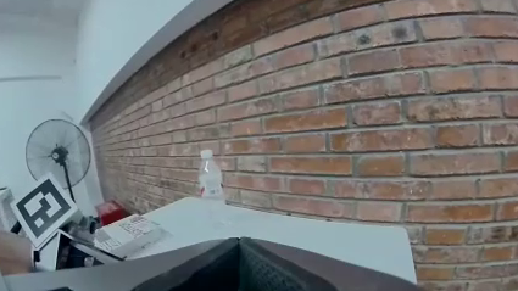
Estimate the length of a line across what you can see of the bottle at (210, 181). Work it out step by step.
True size ~ 14.1 cm
Opposite edges: (207, 149), (213, 200)
Size in pixels = sqrt((213 - 207)**2 + (200 - 149)**2) = 51 px
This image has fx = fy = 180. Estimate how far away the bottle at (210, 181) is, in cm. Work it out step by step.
Distance = focal length * true size / size in pixels = 180 * 14.1 / 51 = 49.8 cm
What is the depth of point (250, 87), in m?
0.554
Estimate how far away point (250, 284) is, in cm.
8.9
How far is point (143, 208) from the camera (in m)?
1.252
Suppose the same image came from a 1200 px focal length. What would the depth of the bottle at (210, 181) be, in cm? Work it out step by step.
Distance = focal length * true size / size in pixels = 1200 * 14.1 / 51 = 331.8 cm
